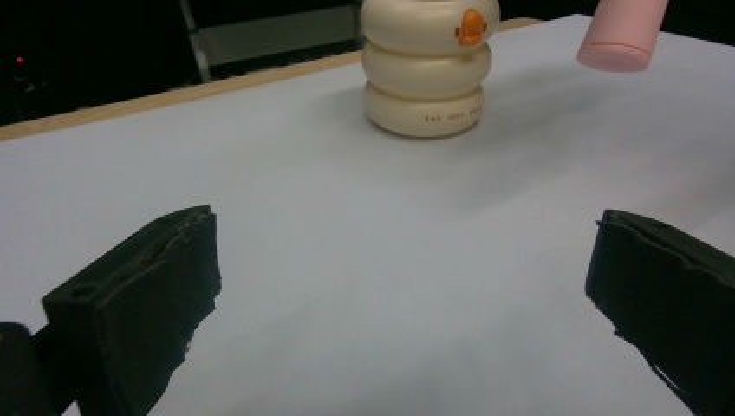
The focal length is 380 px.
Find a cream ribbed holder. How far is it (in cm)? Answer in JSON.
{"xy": [427, 56], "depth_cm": 26.3}
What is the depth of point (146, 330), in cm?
6.4
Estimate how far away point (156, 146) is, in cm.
30.7
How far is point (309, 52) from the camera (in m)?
1.763
